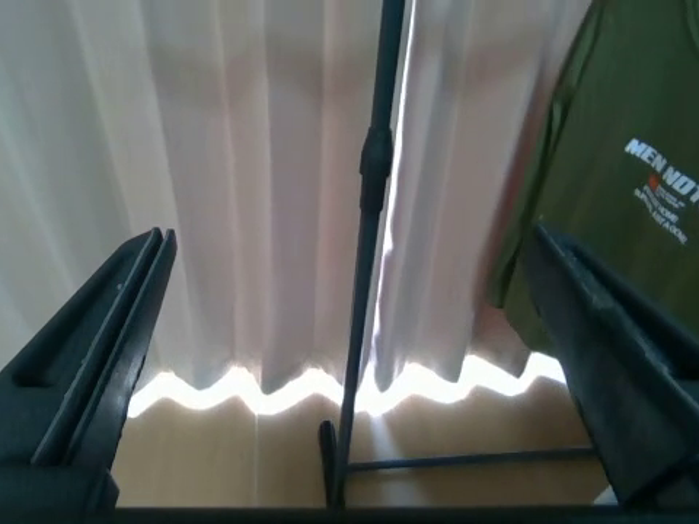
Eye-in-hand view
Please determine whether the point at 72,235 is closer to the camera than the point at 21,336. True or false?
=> true
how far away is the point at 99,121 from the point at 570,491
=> approximately 44.7 inches
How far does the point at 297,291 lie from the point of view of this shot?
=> approximately 36.3 inches
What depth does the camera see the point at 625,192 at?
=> approximately 21.0 inches
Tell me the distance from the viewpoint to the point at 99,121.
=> approximately 26.4 inches
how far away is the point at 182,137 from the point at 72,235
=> approximately 11.2 inches
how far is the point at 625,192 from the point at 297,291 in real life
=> approximately 22.5 inches
